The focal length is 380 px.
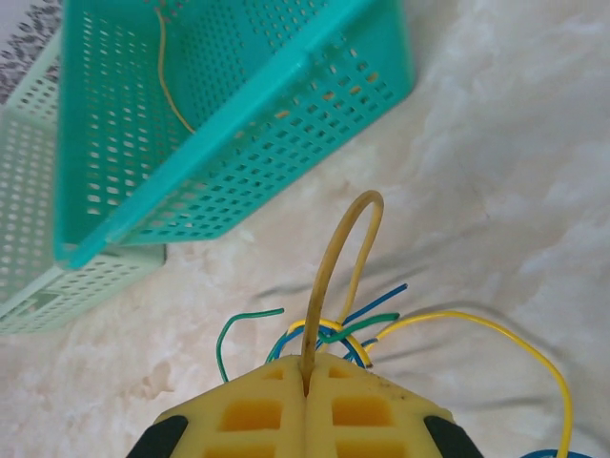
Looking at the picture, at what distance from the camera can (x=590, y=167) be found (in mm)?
165

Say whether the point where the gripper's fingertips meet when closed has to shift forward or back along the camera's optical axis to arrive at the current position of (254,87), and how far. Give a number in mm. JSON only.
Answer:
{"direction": "forward", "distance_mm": 57}

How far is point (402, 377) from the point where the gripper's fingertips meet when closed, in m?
0.117

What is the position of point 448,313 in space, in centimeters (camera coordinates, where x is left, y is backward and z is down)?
(-7.1, -18.4, 4.0)

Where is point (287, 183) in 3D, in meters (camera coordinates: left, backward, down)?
(0.012, -0.263, -0.034)

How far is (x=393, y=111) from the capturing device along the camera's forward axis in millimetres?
234

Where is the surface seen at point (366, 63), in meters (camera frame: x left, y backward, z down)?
(-0.029, -0.178, -0.081)

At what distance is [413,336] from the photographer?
7.64 inches

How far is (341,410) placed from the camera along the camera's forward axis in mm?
71

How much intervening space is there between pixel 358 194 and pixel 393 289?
0.064 m

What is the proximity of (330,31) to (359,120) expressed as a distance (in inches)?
3.76

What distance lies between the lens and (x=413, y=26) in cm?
24.1

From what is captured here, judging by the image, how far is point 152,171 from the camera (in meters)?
0.306

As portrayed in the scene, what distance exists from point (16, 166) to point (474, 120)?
0.562 meters

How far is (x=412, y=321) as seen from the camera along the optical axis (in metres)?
0.194

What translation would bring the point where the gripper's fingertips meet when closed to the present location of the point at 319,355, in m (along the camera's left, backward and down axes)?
(-0.003, 0.004, -0.006)

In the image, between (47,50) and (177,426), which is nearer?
(177,426)

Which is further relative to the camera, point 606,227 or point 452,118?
point 452,118

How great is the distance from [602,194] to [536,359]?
0.077m

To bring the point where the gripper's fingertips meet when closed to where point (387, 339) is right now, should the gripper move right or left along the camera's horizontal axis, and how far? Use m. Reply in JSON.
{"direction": "right", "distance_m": 0.044}

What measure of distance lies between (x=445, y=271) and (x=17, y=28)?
61.1 centimetres

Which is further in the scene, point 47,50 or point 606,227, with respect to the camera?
point 47,50

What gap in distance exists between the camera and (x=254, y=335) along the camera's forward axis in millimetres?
257

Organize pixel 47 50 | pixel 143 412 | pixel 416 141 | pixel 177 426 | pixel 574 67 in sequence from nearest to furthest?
pixel 177 426 < pixel 574 67 < pixel 416 141 < pixel 143 412 < pixel 47 50

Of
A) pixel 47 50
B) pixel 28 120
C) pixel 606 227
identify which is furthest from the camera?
pixel 28 120

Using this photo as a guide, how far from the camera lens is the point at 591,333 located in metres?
0.152

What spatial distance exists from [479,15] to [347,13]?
13.0cm
